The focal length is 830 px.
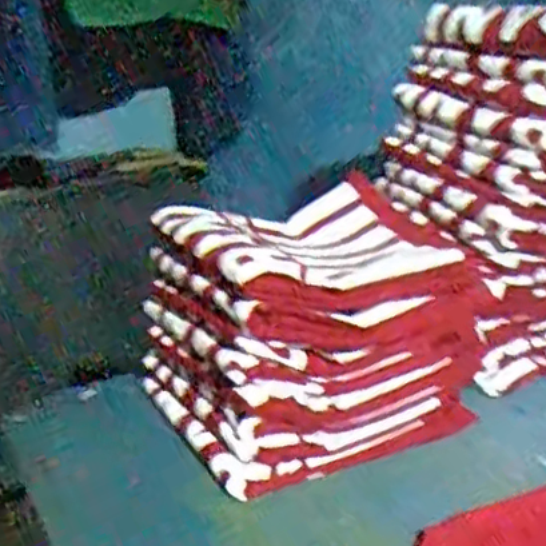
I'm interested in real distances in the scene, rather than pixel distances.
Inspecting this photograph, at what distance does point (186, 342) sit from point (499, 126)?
358 millimetres

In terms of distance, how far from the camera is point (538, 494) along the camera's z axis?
695mm

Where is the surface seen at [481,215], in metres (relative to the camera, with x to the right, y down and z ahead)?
(0.198, -0.054, 0.784)

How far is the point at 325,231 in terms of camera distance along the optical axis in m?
0.848

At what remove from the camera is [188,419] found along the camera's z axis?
2.502ft

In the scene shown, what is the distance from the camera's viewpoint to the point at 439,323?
75.3 centimetres

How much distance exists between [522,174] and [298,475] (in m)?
0.339

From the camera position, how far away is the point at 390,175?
0.897 meters

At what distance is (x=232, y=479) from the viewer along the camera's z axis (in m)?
0.700

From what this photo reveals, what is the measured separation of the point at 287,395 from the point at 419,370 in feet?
0.462

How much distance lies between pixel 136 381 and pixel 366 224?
0.938 ft

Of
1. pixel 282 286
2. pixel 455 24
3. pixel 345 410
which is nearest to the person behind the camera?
pixel 282 286

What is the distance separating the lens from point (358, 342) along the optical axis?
2.345 feet

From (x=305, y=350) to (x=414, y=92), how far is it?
12.40 inches

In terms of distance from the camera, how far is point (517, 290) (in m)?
0.794

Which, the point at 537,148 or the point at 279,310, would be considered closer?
the point at 279,310

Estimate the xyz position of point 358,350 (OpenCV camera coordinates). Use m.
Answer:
(0.075, 0.068, 0.719)

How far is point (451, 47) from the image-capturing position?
82.9cm

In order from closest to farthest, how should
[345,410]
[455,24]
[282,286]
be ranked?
[282,286]
[345,410]
[455,24]

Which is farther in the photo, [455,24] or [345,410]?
[455,24]

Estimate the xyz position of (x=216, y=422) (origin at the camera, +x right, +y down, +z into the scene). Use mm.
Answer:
(-48, 129, 710)

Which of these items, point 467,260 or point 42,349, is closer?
point 467,260

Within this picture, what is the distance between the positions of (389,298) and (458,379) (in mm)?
134
